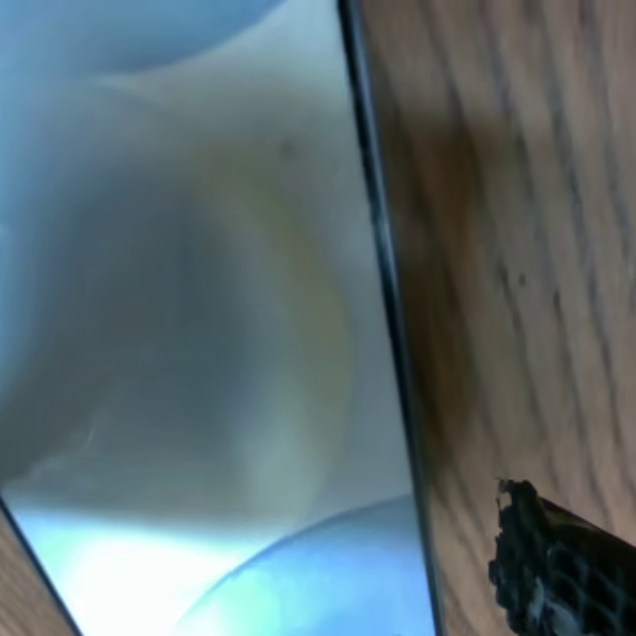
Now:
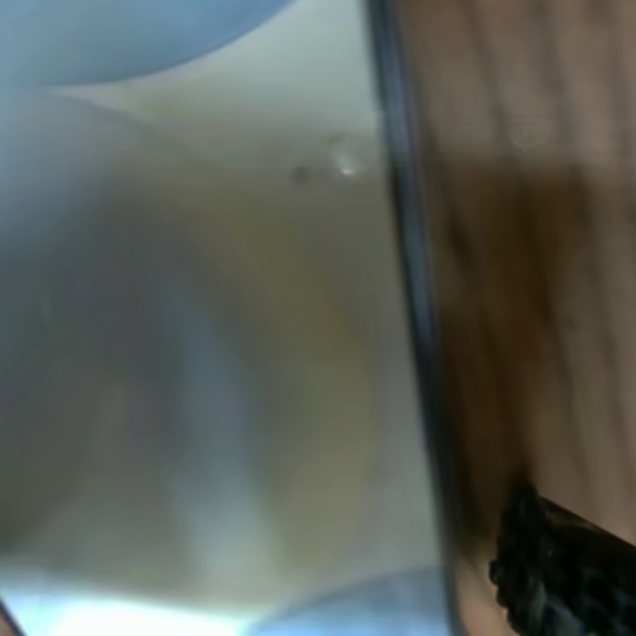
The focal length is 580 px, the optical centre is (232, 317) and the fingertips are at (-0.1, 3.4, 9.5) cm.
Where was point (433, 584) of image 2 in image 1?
[406, 514]
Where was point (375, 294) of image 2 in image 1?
[350, 250]
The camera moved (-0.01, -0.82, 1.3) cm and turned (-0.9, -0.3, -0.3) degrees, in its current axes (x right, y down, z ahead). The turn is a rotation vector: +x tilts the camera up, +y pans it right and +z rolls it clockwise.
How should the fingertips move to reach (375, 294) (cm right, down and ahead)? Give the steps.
Same point in image 1: (350, 250)
Lens distortion: small
With the camera's turn undone = (350, 250) rotated by (0.9, 0.3, 0.3) degrees = (354, 241)
Shift in y = 241 - 294 = -53 px
Pixels from centre = 241 - 317 = -76 px
Depth = (focal length · move down - pixels from centre · move ahead) / shift = (580 · (-0.82) - (-76) · 1.3) / (-53) = (-475.6 - (-98.8)) / (-53) = -376.8 / (-53) = 7.1 cm
Right of the camera = (x - centre x) · depth / focal length = (375 - 232) · 7.1 / 580 = 1.8 cm
Down from the camera = (y - centre y) · depth / focal length = (294 - 317) · 7.1 / 580 = -0.3 cm
From the fingertips = (right, down, depth) - fingertips = (1.8, -0.3, 7.1) - (-0.1, 3.4, 9.5) = (1.9, -3.7, -2.4) cm
Between the fingers? no
